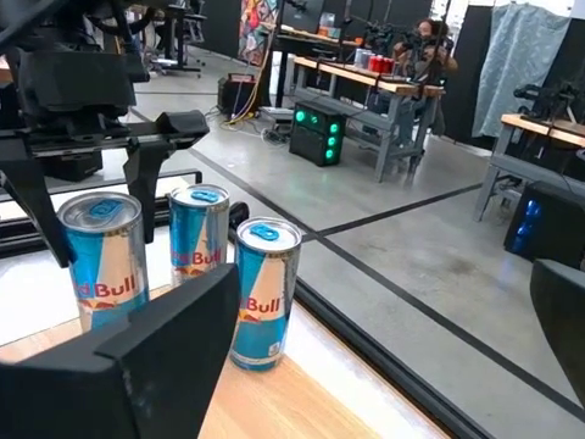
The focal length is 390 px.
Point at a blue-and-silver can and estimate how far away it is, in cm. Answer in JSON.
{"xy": [268, 237], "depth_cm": 32.1}
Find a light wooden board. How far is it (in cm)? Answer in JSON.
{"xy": [347, 72], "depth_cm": 351.4}
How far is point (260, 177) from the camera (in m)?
3.162
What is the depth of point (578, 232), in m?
2.380
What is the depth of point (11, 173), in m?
0.242
